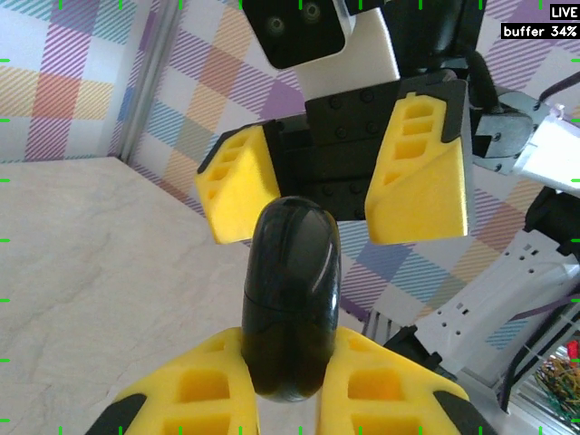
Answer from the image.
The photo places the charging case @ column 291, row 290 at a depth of 2.7 inches.
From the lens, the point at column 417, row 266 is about 29.9 inches away.
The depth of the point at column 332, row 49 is 6.3 inches.
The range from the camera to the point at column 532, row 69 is 24.3 inches.
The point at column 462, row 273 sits 28.8 inches from the camera.
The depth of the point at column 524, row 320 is 27.0 inches.
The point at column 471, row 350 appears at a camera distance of 16.6 inches.
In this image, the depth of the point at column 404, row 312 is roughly 31.1 inches.
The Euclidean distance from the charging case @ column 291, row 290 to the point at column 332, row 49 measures 5.2 inches.
